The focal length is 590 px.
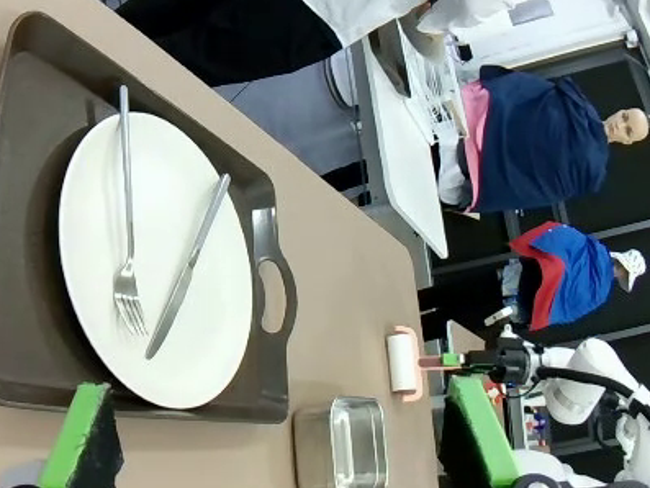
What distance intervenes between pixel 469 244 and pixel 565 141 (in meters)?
2.639

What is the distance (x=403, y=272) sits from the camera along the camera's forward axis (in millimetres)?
1251

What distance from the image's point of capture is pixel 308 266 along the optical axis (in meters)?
0.811

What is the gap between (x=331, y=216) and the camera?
36.56 inches

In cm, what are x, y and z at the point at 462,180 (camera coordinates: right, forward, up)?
(57.0, 240.8, 25.7)

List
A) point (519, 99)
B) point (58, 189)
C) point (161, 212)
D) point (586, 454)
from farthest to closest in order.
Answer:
point (586, 454), point (519, 99), point (161, 212), point (58, 189)

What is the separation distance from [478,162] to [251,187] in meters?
1.841

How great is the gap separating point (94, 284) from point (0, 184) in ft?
0.329

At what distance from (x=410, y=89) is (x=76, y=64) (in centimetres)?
142.1

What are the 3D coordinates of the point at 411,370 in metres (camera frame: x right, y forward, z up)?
(0.159, 1.056, -0.229)

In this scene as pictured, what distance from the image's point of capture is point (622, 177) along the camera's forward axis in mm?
4484

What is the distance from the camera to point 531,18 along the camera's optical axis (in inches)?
182.61

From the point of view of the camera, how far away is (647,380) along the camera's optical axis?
4.127 metres

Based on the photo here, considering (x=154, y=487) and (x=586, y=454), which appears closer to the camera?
(x=154, y=487)

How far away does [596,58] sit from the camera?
186.23 inches

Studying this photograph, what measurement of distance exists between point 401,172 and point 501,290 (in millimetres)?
1891

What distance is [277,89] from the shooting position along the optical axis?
2.912 m

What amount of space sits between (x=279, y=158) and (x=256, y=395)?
0.333 metres

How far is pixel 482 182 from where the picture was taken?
2375mm

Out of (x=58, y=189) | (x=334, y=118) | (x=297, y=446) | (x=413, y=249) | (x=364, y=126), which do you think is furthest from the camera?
(x=334, y=118)

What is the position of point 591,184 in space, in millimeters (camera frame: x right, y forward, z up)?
(1088, 2252, 236)

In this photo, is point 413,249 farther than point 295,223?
Yes

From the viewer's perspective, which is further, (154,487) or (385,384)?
(385,384)
